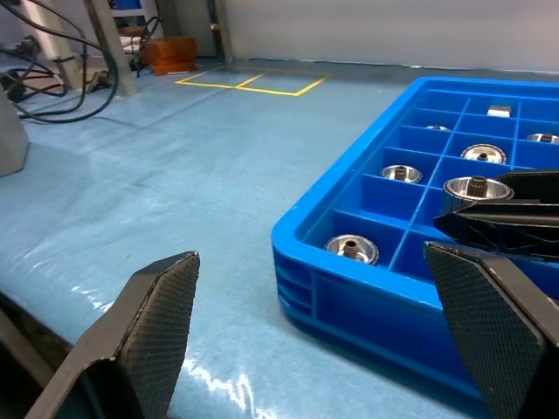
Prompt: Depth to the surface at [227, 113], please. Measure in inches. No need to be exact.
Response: ~21 inches

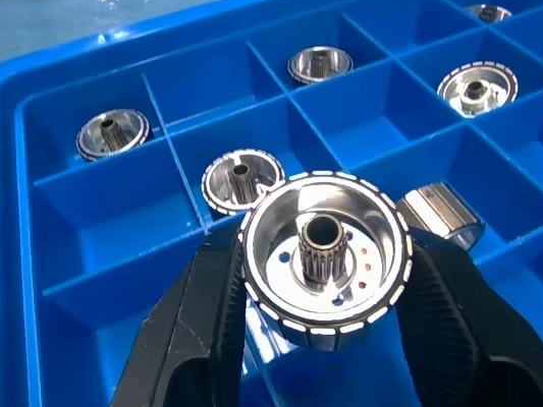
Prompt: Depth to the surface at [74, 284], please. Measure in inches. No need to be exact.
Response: ~4 inches

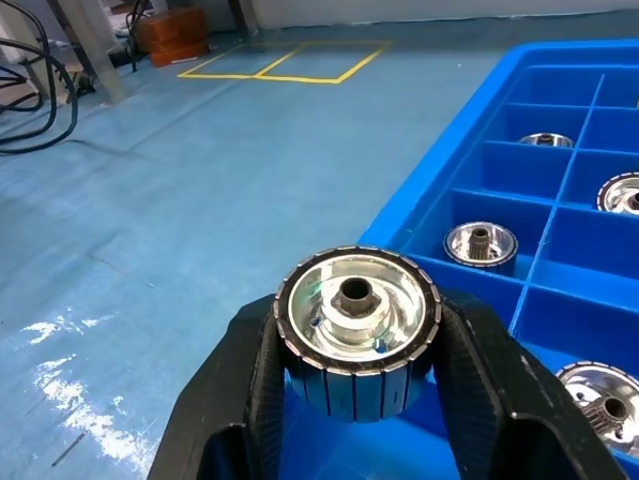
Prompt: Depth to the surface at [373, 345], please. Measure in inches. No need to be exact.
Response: ~3 inches

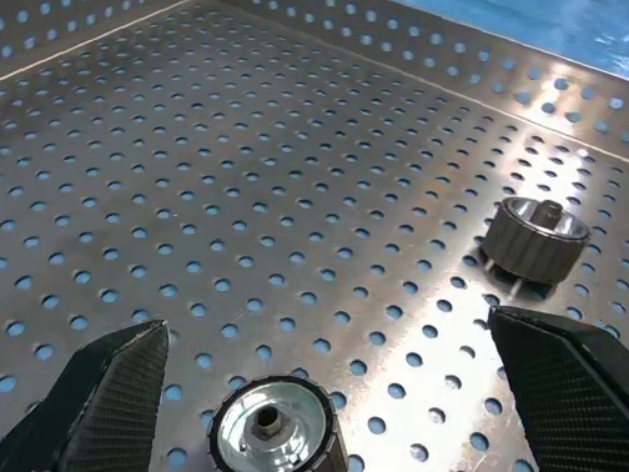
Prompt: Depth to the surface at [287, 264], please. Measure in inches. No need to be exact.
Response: ~10 inches

